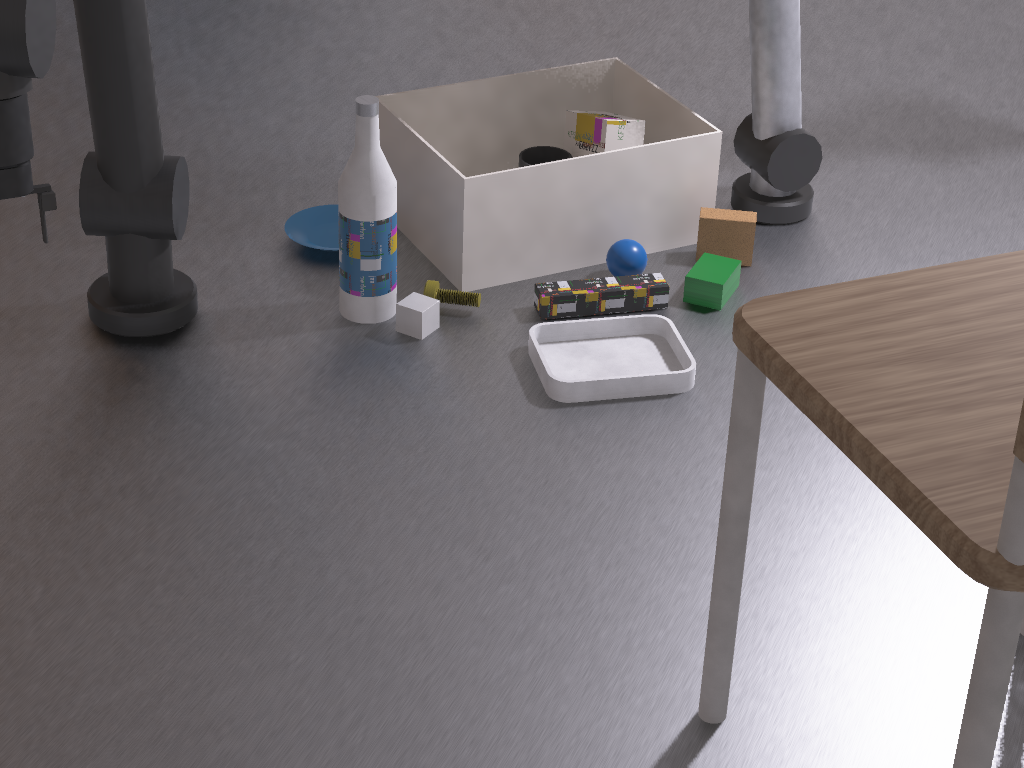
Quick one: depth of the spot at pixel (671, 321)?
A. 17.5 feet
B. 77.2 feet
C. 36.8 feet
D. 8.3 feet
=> D
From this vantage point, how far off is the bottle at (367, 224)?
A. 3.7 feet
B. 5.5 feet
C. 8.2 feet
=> C
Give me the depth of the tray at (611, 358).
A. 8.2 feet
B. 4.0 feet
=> A
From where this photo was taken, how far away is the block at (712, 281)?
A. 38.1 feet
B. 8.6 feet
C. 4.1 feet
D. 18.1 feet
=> B
